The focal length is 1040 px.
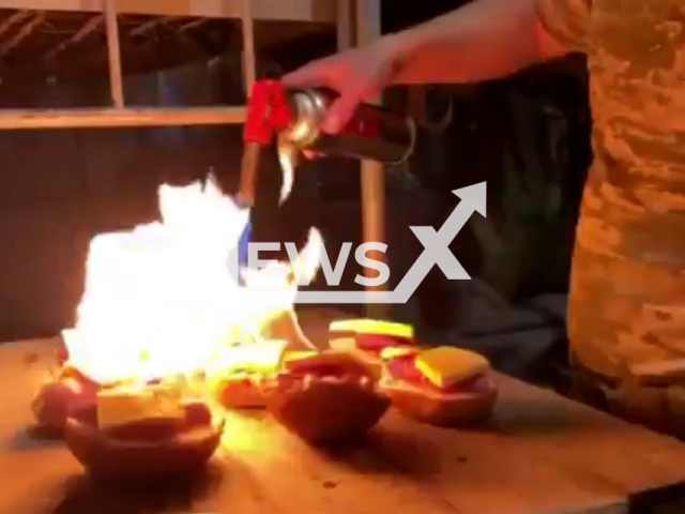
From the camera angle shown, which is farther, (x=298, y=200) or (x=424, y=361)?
(x=298, y=200)

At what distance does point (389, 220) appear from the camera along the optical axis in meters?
1.40

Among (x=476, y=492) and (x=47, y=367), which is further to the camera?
(x=47, y=367)

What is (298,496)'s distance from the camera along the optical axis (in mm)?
637

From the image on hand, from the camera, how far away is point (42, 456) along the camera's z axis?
728 millimetres

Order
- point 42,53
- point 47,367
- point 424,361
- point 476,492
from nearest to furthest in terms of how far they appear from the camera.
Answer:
point 476,492 < point 424,361 < point 47,367 < point 42,53

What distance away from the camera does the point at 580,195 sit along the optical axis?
1.40 meters

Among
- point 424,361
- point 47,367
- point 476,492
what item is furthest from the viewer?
point 47,367

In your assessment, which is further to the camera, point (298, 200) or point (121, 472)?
point (298, 200)

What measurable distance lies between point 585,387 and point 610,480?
0.78ft

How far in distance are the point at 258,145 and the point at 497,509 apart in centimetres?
43

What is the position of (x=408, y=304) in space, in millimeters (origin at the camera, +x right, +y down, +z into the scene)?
(91, 66, 1438)

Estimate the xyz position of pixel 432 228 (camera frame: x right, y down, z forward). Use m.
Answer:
(0.12, -0.04, 1.43)

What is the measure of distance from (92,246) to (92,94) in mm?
354

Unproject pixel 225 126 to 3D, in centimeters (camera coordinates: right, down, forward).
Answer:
(-16, -17, 139)

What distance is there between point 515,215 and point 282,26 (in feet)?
1.35

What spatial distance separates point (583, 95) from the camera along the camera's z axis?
54.0 inches

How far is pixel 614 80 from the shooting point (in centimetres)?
83

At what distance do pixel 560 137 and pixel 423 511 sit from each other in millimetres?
888

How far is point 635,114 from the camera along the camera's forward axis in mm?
811

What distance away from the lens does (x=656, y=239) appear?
80 centimetres

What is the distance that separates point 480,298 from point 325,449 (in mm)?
753

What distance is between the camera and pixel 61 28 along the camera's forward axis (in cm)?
125
